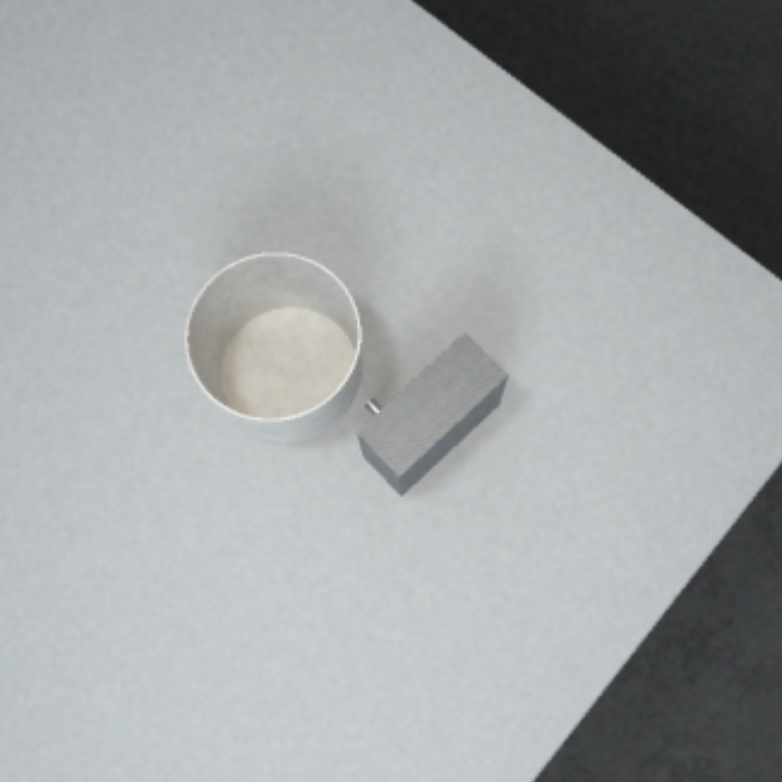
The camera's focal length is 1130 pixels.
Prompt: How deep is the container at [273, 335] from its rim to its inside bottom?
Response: 12cm.

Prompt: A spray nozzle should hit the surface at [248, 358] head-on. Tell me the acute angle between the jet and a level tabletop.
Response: 90°.

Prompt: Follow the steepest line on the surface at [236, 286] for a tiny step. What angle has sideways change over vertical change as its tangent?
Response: 2°.

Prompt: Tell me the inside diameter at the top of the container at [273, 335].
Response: 13cm.

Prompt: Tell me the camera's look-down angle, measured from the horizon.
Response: 76°.

